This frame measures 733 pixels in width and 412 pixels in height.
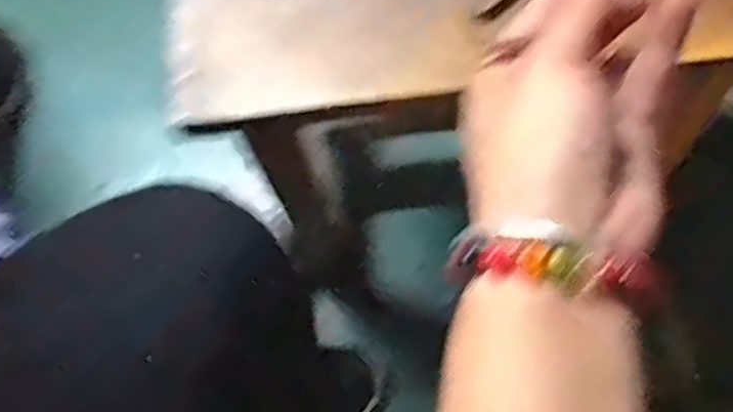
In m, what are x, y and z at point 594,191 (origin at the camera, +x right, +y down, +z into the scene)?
(0.076, -0.005, 0.247)

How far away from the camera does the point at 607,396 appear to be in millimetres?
236

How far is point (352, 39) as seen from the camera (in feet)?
1.463

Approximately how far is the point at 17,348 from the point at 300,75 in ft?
1.690

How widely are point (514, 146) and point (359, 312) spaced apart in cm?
54.8

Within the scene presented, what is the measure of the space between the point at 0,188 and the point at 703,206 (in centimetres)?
76.6

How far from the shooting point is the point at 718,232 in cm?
78.5

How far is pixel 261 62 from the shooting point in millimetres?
446

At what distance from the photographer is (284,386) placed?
2.924 feet

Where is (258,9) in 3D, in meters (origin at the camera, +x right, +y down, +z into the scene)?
(-0.064, -0.119, 0.458)

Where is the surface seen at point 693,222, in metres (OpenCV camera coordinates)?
(0.350, 0.018, 0.788)

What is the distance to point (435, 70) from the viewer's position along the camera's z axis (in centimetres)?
43.3

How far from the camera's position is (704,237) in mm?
784

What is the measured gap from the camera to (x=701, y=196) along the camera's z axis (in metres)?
0.793

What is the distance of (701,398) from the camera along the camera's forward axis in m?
0.730

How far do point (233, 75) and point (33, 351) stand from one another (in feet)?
1.576
